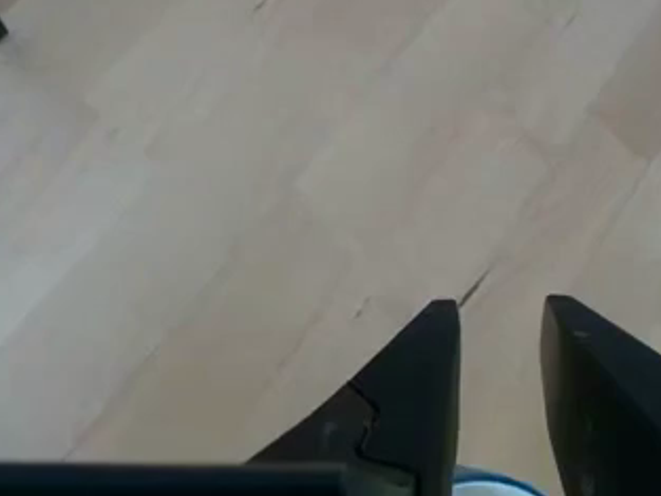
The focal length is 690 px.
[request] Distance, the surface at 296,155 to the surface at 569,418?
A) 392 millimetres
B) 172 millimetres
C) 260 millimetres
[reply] C
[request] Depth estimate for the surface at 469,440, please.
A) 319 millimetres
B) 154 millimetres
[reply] A
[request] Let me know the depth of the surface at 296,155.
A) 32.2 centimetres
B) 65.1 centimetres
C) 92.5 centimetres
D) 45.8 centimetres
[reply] A
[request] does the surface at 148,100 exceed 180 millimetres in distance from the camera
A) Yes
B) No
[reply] A
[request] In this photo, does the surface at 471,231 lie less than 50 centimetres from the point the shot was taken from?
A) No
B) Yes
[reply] B
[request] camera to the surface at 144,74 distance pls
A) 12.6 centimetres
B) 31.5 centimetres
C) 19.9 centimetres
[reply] B
